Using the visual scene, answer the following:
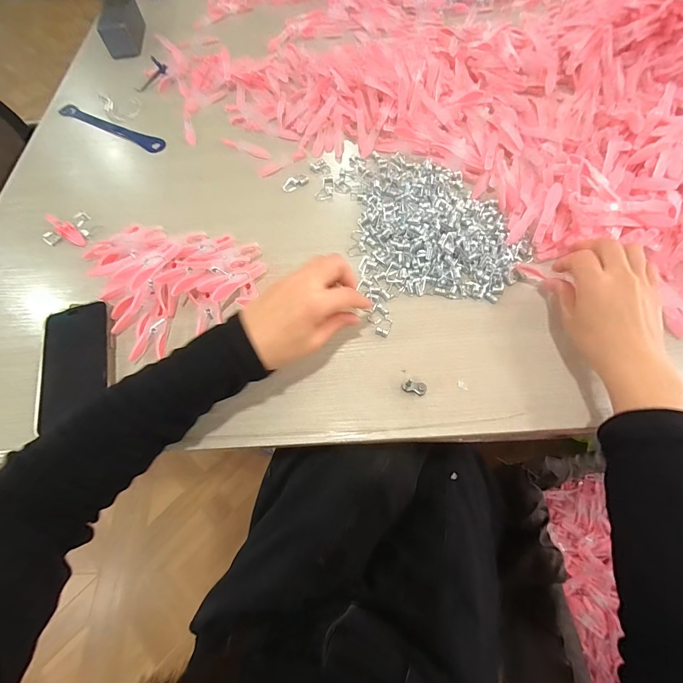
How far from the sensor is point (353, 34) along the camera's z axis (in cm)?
61.9

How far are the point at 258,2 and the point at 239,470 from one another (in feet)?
3.642

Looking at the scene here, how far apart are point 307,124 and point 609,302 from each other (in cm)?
45.5

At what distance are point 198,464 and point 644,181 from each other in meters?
1.106

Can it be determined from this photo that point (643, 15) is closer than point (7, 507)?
No

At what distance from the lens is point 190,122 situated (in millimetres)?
527

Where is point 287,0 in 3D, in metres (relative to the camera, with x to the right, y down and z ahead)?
(-0.107, -0.670, 0.671)

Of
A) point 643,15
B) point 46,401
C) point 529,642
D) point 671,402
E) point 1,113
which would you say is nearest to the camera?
point 671,402

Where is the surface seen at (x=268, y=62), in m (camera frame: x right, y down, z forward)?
(-0.121, -0.464, 0.568)

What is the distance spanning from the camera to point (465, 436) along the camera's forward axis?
325mm

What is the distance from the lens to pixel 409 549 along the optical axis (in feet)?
1.495

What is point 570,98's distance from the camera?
48.9 cm

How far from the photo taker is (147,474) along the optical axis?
94.7 centimetres

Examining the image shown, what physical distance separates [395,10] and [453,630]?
981 mm

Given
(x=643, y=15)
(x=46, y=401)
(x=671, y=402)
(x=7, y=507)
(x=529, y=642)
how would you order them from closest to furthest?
(x=7, y=507), (x=671, y=402), (x=46, y=401), (x=643, y=15), (x=529, y=642)

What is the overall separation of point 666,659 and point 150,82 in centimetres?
88.4

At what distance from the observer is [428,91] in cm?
50.0

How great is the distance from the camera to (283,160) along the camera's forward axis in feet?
1.587

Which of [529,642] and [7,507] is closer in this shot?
[7,507]

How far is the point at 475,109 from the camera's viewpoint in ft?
1.607

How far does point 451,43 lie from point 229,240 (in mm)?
496

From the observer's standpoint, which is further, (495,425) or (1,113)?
(1,113)

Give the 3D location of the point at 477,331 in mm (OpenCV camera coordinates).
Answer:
(144, -10, 362)
